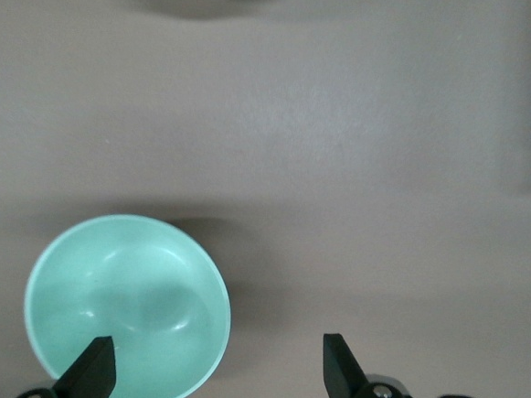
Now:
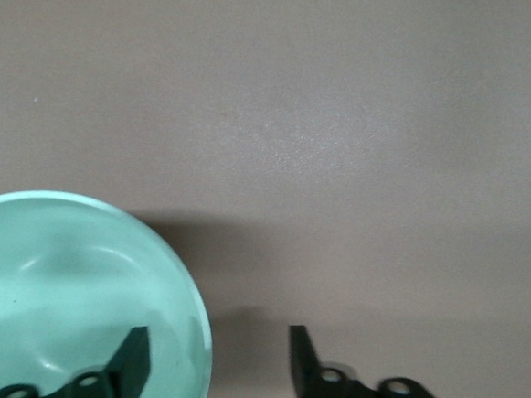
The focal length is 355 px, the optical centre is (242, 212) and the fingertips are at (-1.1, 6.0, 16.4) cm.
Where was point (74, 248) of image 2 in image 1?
[136, 246]
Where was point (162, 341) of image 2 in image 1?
[195, 309]
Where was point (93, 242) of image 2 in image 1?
[149, 243]
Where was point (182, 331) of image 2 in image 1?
[210, 303]
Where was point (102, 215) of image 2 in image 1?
[157, 228]
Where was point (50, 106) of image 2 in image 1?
[117, 145]
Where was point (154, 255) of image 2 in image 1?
[192, 253]
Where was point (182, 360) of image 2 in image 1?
[209, 323]
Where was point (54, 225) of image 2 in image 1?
[125, 233]
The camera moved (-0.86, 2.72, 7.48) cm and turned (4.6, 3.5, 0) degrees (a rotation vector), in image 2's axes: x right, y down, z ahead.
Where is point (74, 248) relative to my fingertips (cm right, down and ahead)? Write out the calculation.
In image 1: (136, 246)
Lens distortion: small
Without the rotation = (136, 246) rotated by (-4.6, -3.5, 0) degrees = (111, 276)
Parallax in x = 111 - 74 = 37 px
Pixels from centre = 111 - 242 = -131 px
Depth = (focal length · move right - pixels from centre · move ahead) / parallax = (355 · (-0.86) - (-131) · 7.48) / 37 = (-305.3 - (-979.88)) / 37 = 674.58 / 37 = 18.2 cm
Right of the camera = (x - centre x) · depth / focal length = (74 - 242) · 18.2 / 355 = -8.6 cm
Down from the camera = (y - centre y) · depth / focal length = (248 - 212) · 18.2 / 355 = 1.8 cm
Offset = (right, down, depth) - fingertips = (-8.6, 1.8, 18.2) - (-1.1, 6.0, 16.4) = (-7.5, -4.2, 1.8) cm
Would closing now pinch that exact spot? no
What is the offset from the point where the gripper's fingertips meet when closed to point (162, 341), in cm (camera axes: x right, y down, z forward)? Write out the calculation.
In image 1: (195, 309)
Lens distortion: small
Without the rotation = (195, 309) rotated by (-4.6, -3.5, 0) degrees = (171, 342)
Parallax in x = 171 - 162 = 9 px, too small to triangulate
Depth ≈ 18.6 cm
Right of the camera = (x - centre x) · depth / focal length = (162 - 242) · 18.6 / 355 = -4.2 cm
Down from the camera = (y - centre y) · depth / focal length = (341 - 212) · 18.6 / 355 = 6.8 cm
Offset = (right, down, depth) - fingertips = (-4.2, 6.8, 18.6) - (-1.1, 6.0, 16.4) = (-3.1, 0.8, 2.2) cm
Would closing now pinch that exact spot? no
